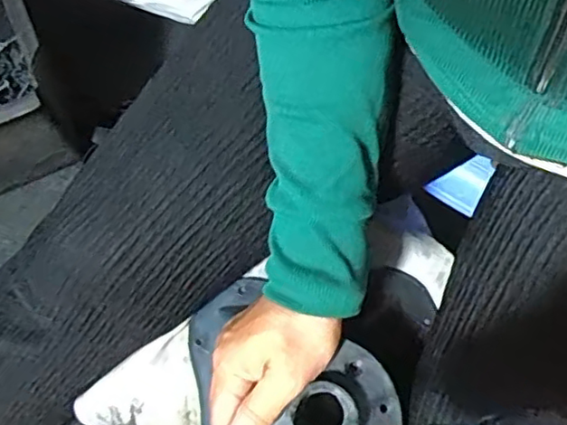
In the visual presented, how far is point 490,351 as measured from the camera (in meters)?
0.379

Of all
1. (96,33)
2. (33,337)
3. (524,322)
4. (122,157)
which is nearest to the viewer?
(524,322)

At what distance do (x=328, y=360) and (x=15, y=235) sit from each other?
51.6 centimetres

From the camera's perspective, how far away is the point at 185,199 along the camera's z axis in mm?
407

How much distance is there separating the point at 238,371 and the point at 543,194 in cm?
21.9

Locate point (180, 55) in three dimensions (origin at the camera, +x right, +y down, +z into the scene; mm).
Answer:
(-75, -114, 439)

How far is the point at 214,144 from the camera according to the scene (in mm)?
403

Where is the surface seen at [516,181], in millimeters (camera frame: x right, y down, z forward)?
(156, -22, 426)

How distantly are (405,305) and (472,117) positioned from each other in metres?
0.172

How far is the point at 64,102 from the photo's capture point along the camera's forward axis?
2.449 feet

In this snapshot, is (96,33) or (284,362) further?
(96,33)

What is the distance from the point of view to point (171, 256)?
0.418m

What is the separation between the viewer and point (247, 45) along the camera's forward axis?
407 mm

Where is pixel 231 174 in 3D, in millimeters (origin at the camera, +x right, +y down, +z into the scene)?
(-34, -25, 406)

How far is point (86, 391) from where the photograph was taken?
0.499 m

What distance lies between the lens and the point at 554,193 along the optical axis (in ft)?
1.293

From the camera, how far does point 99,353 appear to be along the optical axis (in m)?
0.471

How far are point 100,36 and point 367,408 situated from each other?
567mm

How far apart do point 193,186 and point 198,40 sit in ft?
0.354

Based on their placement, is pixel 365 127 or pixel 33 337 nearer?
pixel 365 127

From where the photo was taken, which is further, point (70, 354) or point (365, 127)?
point (70, 354)

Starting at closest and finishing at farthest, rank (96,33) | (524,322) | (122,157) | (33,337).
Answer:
(524,322), (122,157), (33,337), (96,33)

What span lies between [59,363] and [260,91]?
0.254 metres
